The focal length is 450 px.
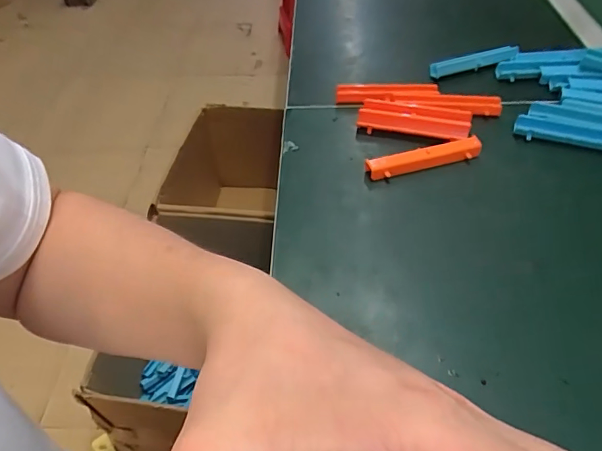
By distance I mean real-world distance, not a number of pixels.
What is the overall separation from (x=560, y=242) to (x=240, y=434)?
1.184 ft

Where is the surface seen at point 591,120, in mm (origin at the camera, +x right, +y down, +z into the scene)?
(305, -111, 478)

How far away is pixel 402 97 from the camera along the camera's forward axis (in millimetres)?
514

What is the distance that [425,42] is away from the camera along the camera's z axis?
63.8cm

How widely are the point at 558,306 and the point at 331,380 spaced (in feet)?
0.92

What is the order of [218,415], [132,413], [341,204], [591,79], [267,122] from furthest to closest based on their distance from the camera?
[267,122], [132,413], [591,79], [341,204], [218,415]

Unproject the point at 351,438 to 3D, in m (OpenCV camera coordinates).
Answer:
(0.015, 0.062, 0.131)

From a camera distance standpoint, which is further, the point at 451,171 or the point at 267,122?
the point at 267,122

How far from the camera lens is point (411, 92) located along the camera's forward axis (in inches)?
20.36

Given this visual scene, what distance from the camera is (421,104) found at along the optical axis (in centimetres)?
50.6

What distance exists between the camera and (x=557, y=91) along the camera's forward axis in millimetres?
528

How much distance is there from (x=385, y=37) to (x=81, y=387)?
0.74m

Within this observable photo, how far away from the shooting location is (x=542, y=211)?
1.380 feet

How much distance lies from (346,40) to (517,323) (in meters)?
0.46

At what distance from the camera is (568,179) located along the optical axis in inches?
17.66

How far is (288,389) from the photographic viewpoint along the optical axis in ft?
0.48

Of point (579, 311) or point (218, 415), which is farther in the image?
point (579, 311)

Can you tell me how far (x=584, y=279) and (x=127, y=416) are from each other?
2.386 ft

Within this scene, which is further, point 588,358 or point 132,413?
point 132,413

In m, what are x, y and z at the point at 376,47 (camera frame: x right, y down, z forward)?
(0.107, -0.252, 0.642)

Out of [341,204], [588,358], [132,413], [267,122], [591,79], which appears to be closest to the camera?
[588,358]

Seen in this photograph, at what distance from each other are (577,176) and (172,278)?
0.42 meters

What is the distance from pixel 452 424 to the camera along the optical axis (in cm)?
12.8
